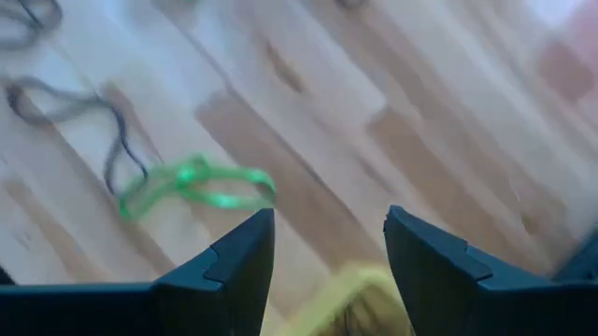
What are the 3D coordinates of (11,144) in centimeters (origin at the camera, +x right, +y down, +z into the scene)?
(-23.1, -1.9, 23.6)

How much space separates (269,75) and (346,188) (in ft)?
0.375

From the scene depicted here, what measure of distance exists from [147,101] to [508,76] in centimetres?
31.3

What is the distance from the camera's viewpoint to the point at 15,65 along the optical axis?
0.241 meters

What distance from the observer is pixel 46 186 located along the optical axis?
0.235 metres

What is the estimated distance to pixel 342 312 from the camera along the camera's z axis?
0.790 feet

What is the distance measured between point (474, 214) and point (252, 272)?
24.0 centimetres

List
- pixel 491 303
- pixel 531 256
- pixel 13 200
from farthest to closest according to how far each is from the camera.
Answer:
pixel 531 256 → pixel 13 200 → pixel 491 303

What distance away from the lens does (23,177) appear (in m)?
0.235

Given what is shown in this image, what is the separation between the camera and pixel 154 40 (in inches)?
9.87

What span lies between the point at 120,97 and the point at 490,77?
1.040ft

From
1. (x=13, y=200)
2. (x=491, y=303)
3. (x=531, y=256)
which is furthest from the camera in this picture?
(x=531, y=256)

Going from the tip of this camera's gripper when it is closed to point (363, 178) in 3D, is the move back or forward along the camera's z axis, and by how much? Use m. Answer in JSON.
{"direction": "forward", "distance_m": 0.144}

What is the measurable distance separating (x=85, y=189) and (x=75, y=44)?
0.392 ft

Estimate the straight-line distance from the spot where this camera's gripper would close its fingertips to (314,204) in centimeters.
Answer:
14.0

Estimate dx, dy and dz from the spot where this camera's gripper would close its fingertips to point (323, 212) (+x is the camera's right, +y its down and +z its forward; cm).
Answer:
(0.5, 1.8, 13.9)

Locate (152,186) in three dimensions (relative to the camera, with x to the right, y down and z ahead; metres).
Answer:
(-0.122, 0.014, 0.240)

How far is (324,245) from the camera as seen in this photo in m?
0.246

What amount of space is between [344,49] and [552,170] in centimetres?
21.1

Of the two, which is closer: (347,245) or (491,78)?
(347,245)

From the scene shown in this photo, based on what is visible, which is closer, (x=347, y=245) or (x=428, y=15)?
(x=347, y=245)

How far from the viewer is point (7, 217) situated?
232 mm

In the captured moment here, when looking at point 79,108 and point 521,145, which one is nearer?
point 79,108

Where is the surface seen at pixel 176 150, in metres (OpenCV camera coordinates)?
(-0.104, -0.014, 0.244)

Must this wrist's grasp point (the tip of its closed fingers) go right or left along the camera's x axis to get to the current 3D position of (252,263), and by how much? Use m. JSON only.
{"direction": "left", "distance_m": 0.023}

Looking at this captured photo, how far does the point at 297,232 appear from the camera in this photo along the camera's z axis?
245 mm

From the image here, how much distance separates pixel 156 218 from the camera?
23.9 centimetres
